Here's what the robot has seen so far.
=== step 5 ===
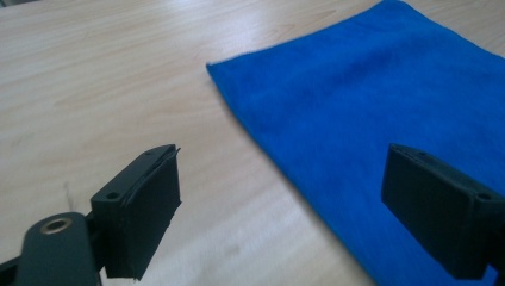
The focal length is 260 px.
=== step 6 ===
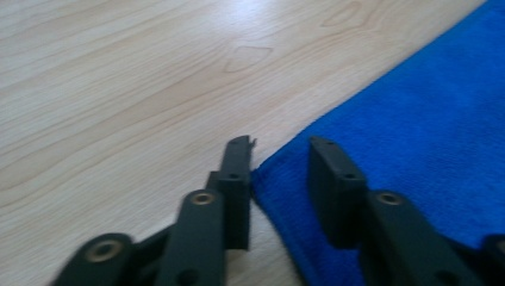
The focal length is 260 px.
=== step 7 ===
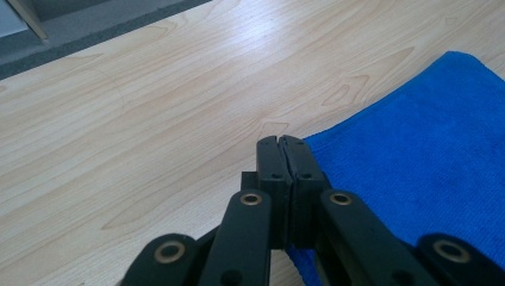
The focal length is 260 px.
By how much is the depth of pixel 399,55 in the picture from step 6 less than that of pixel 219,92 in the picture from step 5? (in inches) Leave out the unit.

3.2

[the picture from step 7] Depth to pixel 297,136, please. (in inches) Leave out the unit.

8.4

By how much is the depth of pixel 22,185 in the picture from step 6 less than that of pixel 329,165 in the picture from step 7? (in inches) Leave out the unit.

3.4

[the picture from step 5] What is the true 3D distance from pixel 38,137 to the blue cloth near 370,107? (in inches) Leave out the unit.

10.6

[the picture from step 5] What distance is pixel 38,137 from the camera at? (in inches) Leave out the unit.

7.6

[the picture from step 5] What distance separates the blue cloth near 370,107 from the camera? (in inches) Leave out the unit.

9.0

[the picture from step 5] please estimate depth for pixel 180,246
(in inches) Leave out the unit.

6.1

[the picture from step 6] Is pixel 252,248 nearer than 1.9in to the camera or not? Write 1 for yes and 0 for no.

0

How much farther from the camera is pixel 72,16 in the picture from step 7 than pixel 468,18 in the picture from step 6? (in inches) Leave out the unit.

40.3

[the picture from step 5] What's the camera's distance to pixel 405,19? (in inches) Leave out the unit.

12.4

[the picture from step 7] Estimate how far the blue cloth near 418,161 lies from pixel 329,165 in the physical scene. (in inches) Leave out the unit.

2.8

